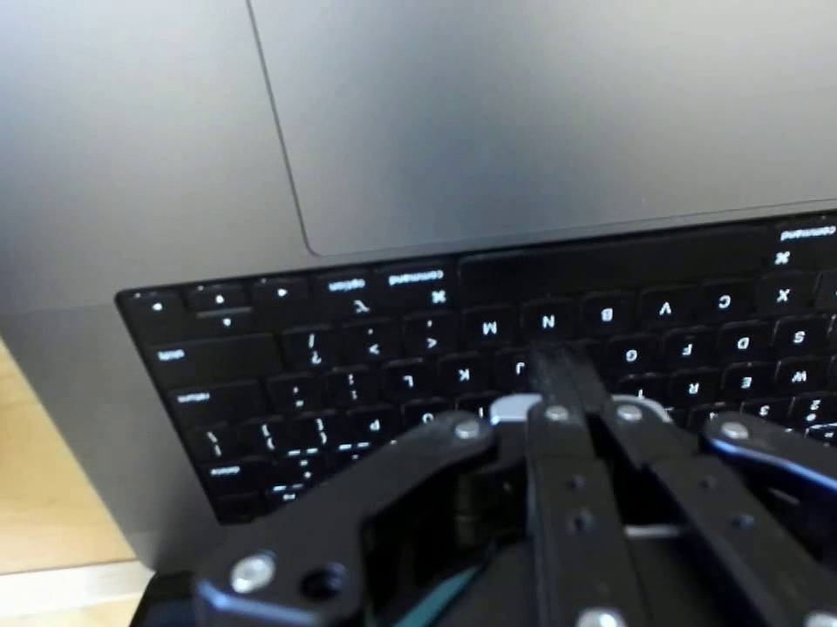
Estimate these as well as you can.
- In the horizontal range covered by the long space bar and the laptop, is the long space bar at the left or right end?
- Right.
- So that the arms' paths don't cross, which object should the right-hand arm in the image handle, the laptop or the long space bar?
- The long space bar.
